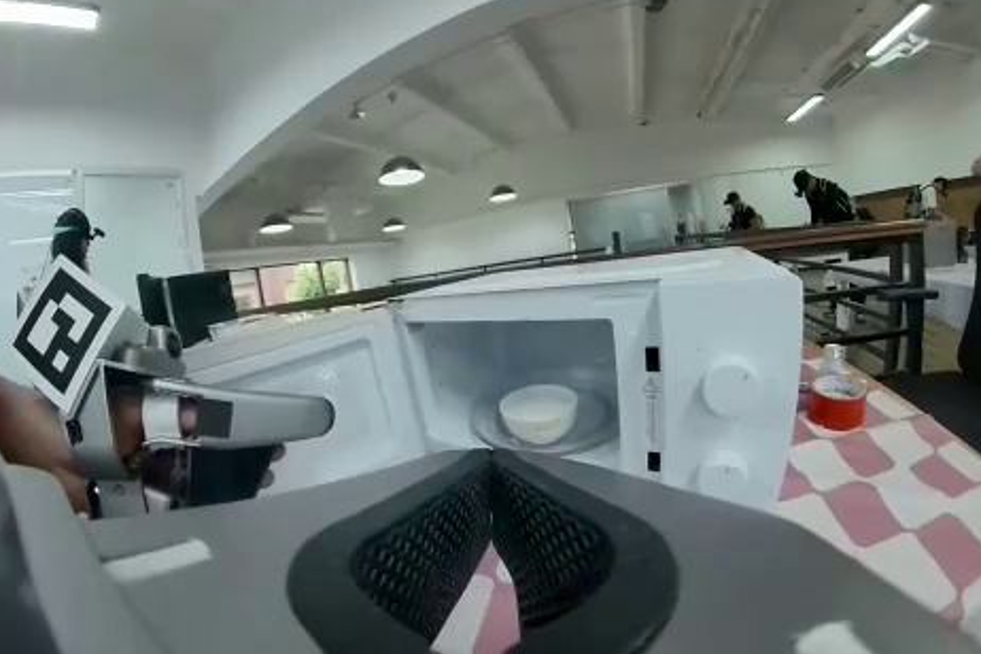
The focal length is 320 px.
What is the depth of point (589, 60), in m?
3.451
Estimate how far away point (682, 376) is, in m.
0.207
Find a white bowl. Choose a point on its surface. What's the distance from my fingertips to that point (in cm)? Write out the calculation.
Where the fingertips would meet: pixel (474, 435), depth ≈ 10.7 cm
White bowl: pixel (538, 415), depth ≈ 36.3 cm
Ahead = object depth - fingertip depth = 36.3 - 10.7 = 25.6 cm
Right of the fingertips ≈ 5.9 cm
Down from the fingertips ≈ 10.2 cm
Straight-line distance = sqrt(ahead^2 + right^2 + down^2) = sqrt(25.6^2 + 5.9^2 + 10.2^2) = 28.2 cm
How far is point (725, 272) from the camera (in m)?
0.212
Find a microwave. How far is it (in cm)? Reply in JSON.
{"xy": [674, 349], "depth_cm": 20.9}
